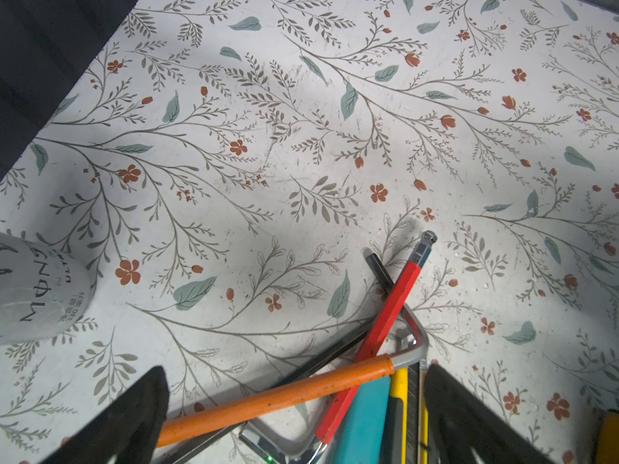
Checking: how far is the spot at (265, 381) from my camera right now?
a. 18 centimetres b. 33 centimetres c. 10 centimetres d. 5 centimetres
a

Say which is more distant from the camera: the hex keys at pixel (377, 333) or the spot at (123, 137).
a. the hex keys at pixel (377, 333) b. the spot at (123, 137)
b

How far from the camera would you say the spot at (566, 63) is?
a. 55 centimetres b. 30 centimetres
b

